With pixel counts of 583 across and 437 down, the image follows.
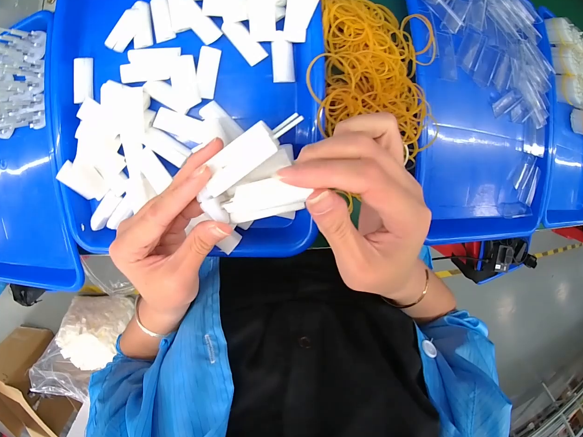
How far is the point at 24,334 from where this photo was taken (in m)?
1.016

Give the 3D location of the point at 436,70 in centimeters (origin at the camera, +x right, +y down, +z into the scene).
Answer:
(15.5, -14.9, 23.6)

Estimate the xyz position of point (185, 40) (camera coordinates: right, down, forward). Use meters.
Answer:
(-0.085, -0.157, 0.200)

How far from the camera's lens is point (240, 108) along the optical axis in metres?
0.232

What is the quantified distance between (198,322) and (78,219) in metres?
0.165

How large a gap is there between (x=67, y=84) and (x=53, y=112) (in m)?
0.029

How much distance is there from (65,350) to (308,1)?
4.522 feet

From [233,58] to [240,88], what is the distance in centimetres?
2.8

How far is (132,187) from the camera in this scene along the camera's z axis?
0.742 ft

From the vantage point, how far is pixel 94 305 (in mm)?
974

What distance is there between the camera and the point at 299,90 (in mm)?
231

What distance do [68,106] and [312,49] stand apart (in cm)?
22.2

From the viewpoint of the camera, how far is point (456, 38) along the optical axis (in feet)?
0.711

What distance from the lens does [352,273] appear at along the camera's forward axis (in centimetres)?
15.5

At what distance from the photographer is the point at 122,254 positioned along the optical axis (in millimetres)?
158

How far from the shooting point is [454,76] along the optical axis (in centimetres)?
24.0

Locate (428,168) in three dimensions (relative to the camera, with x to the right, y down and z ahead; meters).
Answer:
(0.153, -0.055, 0.284)

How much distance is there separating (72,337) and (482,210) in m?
1.331
